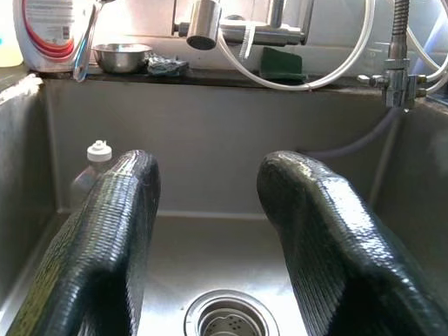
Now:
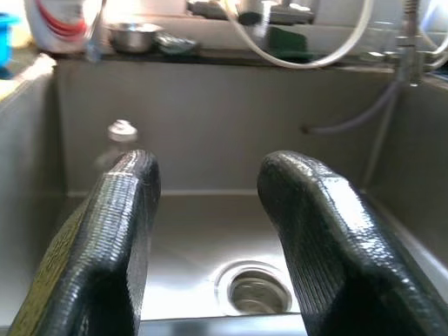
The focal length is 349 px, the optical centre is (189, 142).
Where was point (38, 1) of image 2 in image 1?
[26, 23]
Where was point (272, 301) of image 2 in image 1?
[248, 335]
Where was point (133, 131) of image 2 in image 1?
[110, 151]
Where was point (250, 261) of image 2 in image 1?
[228, 290]
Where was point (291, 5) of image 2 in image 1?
[281, 25]
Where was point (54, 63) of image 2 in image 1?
[41, 82]
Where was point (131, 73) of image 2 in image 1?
[118, 93]
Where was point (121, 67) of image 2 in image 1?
[107, 87]
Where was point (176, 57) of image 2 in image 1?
[162, 78]
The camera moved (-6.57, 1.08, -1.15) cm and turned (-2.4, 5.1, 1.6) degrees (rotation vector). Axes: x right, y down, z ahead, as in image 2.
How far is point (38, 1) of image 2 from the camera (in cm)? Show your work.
Same point in image 1: (26, 23)
Lens distortion: small
Without the rotation = (26, 23) rotated by (2.4, -5.1, -1.6) degrees = (-20, 6)
Parallax in x = -20 - 38 = -58 px
Pixels from centre = -20 - 189 = -209 px
Depth = (focal length * move right - pixels from centre * move ahead) / parallax = (349 * (-6.57) - (-209) * (-1.15)) / (-58) = (-2292.93 - 240.35) / (-58) = -2533.28 / (-58) = 43.7 cm
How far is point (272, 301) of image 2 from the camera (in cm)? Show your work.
Same point in image 1: (248, 335)
Lens distortion: small
Without the rotation = (248, 335) rotated by (2.4, -5.1, -1.6) degrees = (220, 313)
Parallax in x = 220 - 272 = -52 px
Pixels from centre = 220 - 189 = 31 px
Depth = (focal length * move right - pixels from centre * move ahead) / parallax = (349 * (-6.57) - 31 * (-1.15)) / (-52) = (-2292.93 - (-35.65)) / (-52) = -2257.28 / (-52) = 43.4 cm
